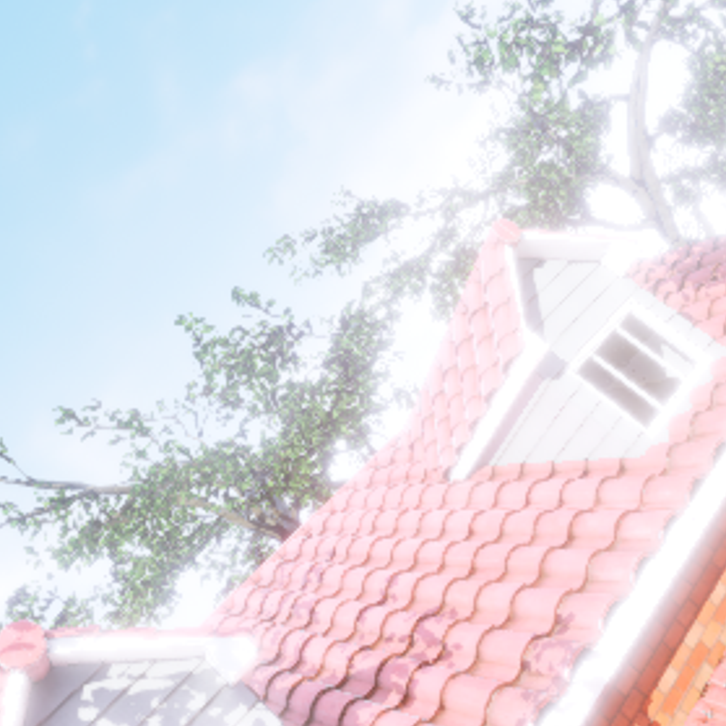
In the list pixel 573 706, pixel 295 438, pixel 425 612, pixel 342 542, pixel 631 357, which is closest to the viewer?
pixel 573 706

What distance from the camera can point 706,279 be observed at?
11334 mm

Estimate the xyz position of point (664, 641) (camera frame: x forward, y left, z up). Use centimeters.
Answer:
(724, -260, -236)

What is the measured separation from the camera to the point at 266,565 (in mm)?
11841

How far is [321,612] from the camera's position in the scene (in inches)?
372

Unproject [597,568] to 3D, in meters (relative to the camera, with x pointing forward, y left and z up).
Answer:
(7.10, -1.99, -1.71)

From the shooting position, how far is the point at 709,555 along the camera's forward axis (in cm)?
775

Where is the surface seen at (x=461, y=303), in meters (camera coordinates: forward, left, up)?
(10.03, -1.22, 0.74)

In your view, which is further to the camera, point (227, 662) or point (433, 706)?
point (433, 706)

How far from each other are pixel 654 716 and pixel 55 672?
4.66 metres

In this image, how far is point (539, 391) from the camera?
8.66 metres

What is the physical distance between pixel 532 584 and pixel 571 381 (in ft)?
6.96

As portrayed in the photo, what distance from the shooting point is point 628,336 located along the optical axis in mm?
9047

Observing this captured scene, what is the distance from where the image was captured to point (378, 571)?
9496mm

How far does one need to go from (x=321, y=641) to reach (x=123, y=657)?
292 cm

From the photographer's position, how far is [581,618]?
21.9ft

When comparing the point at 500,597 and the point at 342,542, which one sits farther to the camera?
the point at 342,542

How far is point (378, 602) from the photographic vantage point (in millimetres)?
8986

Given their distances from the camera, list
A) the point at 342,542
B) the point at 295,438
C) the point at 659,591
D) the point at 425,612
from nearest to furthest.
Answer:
the point at 659,591, the point at 425,612, the point at 342,542, the point at 295,438

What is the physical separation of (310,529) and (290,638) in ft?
9.97

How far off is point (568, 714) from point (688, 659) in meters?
1.63

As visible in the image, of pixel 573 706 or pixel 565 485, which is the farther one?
pixel 565 485

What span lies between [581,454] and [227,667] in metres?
4.36
